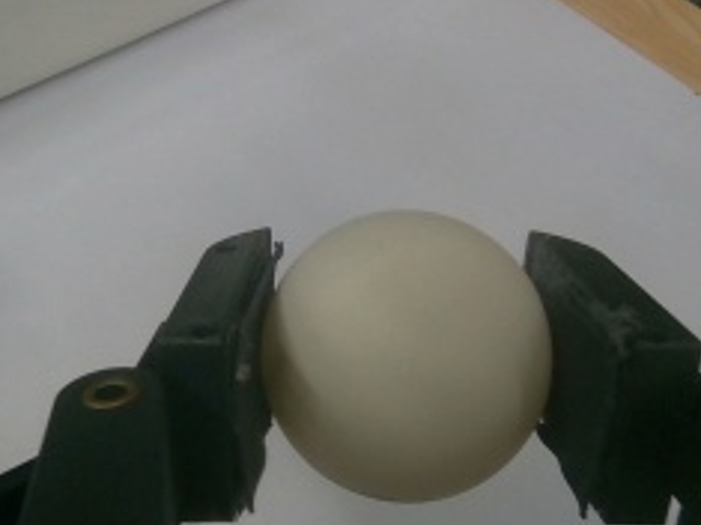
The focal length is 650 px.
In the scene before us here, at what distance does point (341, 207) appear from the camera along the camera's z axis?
31.4cm

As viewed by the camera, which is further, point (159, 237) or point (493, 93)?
point (493, 93)

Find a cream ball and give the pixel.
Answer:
(404, 353)

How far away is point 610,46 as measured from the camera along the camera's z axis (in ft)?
1.260

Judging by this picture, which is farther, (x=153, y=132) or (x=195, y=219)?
(x=153, y=132)

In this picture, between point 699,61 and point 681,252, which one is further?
point 699,61

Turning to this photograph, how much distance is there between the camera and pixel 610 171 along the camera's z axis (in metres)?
0.333

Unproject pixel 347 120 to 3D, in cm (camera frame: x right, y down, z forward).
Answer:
(-0.2, -7.5, 34.3)

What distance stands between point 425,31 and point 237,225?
17.2 centimetres

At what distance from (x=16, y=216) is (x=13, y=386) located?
3.38 inches

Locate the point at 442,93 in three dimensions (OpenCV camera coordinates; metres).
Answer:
(0.051, -0.093, 0.356)

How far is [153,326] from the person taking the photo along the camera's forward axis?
10.87 inches

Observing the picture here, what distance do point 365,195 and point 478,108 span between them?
8.7 cm

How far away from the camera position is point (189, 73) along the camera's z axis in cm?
35.4

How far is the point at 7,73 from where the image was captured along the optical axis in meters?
0.319

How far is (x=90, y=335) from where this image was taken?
27.3 cm

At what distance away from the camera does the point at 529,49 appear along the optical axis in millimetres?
379

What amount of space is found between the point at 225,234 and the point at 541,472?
17.0 centimetres
